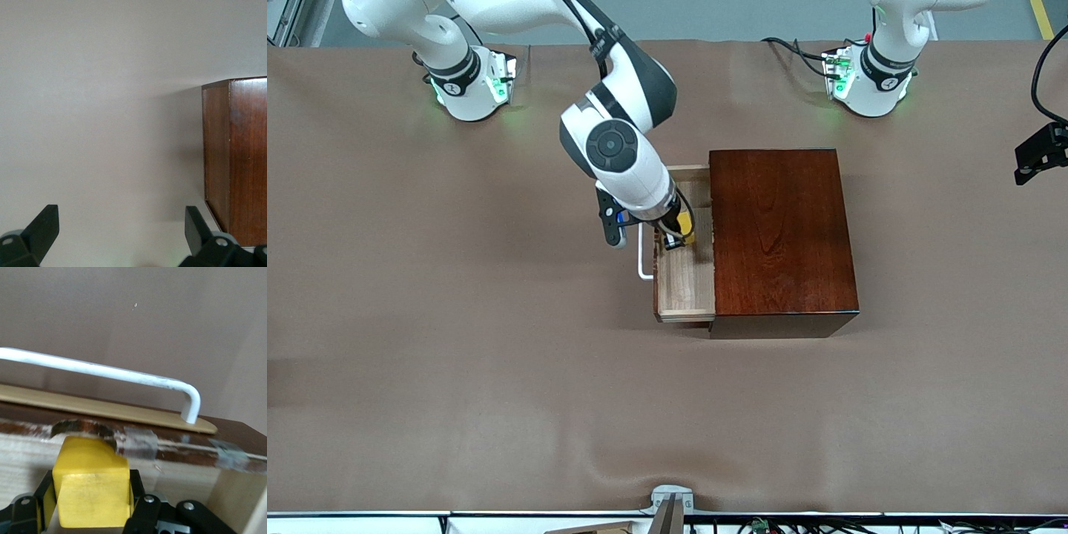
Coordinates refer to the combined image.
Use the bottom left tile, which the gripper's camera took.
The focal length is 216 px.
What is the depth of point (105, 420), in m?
0.146
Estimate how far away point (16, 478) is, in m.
0.207
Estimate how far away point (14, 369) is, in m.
0.287
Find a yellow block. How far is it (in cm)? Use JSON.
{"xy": [91, 491], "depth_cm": 13.9}
